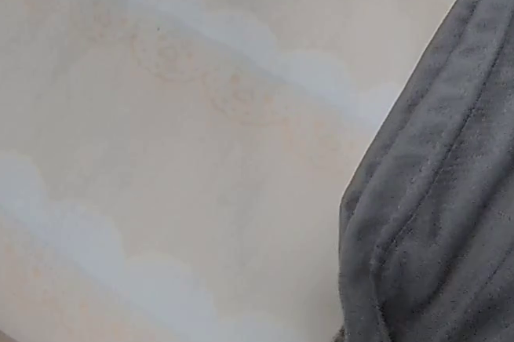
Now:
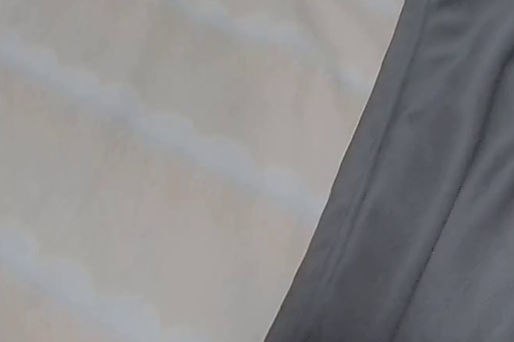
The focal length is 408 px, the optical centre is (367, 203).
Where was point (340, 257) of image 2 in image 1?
[391, 172]
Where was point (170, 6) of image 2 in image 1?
out of view
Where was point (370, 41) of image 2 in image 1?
out of view
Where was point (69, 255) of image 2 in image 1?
[19, 152]
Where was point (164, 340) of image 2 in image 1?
[126, 274]
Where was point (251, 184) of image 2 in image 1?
[271, 69]
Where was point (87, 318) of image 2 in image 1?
[31, 238]
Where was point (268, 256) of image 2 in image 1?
[287, 165]
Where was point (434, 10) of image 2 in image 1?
out of view
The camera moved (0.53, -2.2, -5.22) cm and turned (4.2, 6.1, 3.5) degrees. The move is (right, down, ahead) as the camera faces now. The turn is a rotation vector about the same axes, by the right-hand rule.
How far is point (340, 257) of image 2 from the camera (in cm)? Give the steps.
Same point in image 1: (391, 172)
Lens distortion: small
Corrected for the turn = (391, 172) rotated by (-4.2, -6.1, -3.5) degrees = (347, 202)
Parallax in y = 202 - 257 = -55 px
Pixels from centre = 202 - 203 = -1 px
Depth = (focal length * move down - pixels from centre * move ahead) / parallax = (408 * (-2.2) - (-1) * (-5.22)) / (-55) = (-897.6 - 5.22) / (-55) = -902.82 / (-55) = 16.4 cm
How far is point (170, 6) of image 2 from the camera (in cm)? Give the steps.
Same point in image 1: out of view, so can't triangulate
Depth by eye ~ 19.6 cm
